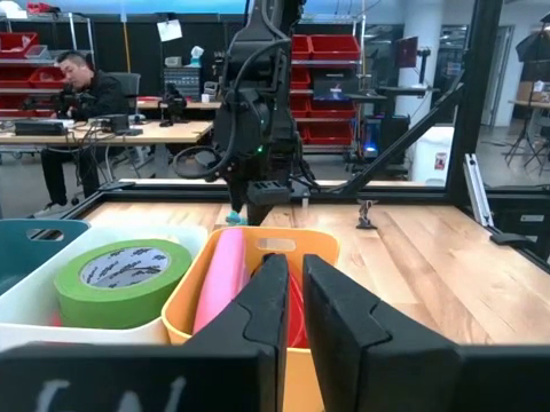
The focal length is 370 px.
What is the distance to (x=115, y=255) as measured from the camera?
0.360 meters

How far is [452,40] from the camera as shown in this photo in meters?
3.622

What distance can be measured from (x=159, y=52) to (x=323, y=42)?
6.109 feet

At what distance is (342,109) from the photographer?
418.9cm

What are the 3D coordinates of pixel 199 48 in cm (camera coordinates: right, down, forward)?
(-86.1, -180.2, 422.3)

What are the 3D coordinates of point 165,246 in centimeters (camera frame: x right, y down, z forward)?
(-11.4, 4.2, 38.1)

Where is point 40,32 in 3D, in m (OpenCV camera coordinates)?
(-2.600, -1.926, 4.012)

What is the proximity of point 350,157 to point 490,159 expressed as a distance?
159.2cm

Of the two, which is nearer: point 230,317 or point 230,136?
point 230,317

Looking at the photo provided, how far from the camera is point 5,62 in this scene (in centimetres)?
350.9

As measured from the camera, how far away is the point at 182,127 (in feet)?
7.467

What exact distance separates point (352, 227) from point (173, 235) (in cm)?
33.8

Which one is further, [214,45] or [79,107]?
[214,45]

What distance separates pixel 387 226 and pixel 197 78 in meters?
4.026

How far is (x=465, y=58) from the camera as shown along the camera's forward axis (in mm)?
706

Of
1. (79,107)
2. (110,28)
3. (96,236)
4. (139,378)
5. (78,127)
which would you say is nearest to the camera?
(139,378)

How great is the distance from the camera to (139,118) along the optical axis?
2434mm

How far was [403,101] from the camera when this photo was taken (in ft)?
11.831

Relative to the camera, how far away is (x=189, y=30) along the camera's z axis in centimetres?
419.4

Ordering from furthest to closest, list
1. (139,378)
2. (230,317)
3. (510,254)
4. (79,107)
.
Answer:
(79,107) > (510,254) > (230,317) > (139,378)

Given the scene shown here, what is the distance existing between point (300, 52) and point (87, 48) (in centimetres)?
241.4

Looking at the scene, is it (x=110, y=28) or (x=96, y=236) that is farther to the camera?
(x=110, y=28)

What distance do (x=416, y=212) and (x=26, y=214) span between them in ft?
9.612
